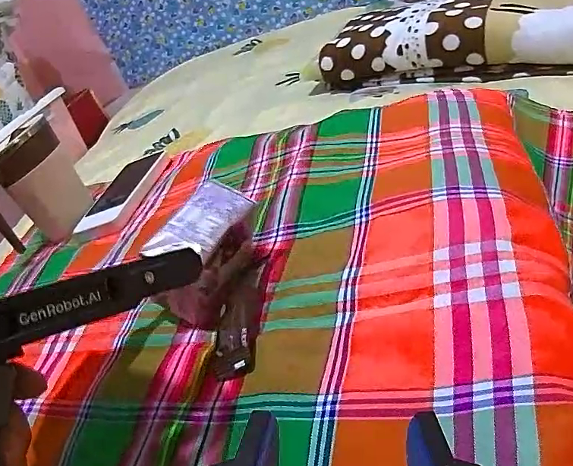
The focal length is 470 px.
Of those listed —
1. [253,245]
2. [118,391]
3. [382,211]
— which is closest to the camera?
[118,391]

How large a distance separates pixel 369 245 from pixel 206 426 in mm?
135

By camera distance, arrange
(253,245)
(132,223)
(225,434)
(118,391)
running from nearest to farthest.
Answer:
(225,434), (118,391), (253,245), (132,223)

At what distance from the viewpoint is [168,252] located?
232mm

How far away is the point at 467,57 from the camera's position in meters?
0.630

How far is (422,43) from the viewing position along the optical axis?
0.656m

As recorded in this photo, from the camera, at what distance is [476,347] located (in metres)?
0.187

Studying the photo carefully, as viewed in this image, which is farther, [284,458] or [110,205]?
[110,205]

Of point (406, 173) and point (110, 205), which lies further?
point (110, 205)

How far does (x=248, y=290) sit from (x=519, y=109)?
0.342 meters

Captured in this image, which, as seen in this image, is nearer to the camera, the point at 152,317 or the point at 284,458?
the point at 284,458

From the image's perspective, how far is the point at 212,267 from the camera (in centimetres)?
26.5

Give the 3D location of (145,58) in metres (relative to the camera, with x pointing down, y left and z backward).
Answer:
(-0.614, 0.491, -1.497)

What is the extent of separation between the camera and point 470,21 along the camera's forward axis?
615mm

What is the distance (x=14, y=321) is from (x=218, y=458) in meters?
0.110

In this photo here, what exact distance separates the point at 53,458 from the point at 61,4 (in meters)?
1.645

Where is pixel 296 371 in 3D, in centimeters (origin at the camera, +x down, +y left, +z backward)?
(6.6, -0.4, -21.7)

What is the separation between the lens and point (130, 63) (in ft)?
4.972

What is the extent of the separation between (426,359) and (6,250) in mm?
869

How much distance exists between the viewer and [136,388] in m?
0.255

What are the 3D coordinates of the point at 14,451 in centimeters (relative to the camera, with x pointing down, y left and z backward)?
(9.0, 12.5, -16.7)

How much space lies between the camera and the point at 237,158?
1.414 feet

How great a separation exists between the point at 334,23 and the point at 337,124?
93.4cm
